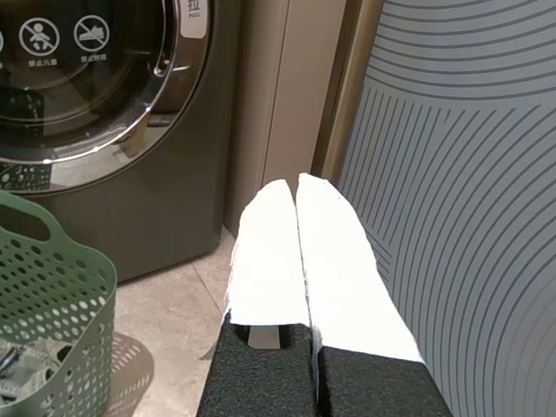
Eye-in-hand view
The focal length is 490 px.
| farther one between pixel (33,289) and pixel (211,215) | pixel (211,215) |
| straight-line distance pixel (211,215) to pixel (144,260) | 17.6 cm |
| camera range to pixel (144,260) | 106.8 cm |
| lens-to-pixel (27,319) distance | 88.9 cm |
